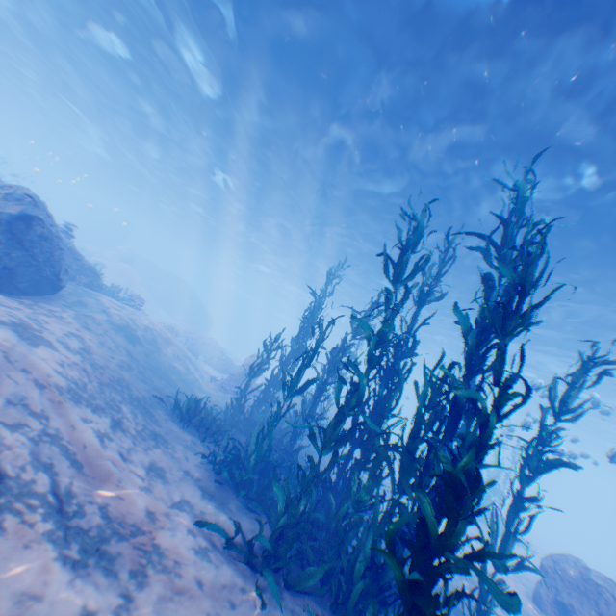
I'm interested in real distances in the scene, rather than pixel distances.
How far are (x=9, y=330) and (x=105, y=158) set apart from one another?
36.2 metres

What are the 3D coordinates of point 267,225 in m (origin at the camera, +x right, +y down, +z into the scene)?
(-3.65, -7.34, 27.48)

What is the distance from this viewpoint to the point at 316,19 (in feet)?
32.0

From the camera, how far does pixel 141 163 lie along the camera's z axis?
95.5 feet

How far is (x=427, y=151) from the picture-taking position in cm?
1211

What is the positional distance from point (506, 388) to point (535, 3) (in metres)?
9.10

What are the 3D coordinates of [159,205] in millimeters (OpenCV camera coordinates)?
(-19131, -13188, 39625)

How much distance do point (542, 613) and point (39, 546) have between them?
546 inches

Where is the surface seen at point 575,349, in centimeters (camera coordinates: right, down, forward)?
(1752, 275, 2020)

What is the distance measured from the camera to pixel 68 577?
3.01 m

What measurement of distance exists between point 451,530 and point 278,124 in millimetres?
16554

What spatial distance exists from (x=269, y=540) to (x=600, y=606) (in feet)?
34.8

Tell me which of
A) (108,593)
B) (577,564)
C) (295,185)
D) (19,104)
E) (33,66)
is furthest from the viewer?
(19,104)

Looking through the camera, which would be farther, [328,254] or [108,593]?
[328,254]

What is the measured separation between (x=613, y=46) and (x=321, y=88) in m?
8.46

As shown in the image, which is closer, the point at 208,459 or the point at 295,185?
the point at 208,459

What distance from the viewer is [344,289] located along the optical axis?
108 feet

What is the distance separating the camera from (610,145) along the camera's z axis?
8.86 m

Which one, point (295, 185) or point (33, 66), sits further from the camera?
point (33, 66)

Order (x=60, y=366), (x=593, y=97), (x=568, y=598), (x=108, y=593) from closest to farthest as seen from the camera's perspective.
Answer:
(x=108, y=593), (x=60, y=366), (x=593, y=97), (x=568, y=598)

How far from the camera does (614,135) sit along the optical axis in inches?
338

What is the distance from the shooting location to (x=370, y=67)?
10281 mm

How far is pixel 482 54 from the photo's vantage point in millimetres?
8422
